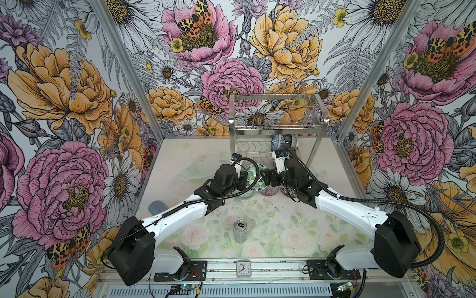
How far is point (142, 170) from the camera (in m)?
1.05
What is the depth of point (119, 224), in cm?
84.9
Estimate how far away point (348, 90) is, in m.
1.03
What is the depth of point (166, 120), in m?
1.16
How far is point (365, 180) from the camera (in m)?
1.04
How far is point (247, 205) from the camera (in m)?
0.93
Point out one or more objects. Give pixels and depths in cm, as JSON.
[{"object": "silver drink can", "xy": [240, 225], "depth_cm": 72.8}, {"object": "small white clock", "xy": [243, 267], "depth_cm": 74.3}]
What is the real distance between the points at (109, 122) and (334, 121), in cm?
120.7
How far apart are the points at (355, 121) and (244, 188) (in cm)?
84.7
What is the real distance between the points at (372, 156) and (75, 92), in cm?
130.7
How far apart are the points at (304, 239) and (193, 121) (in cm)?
88.8
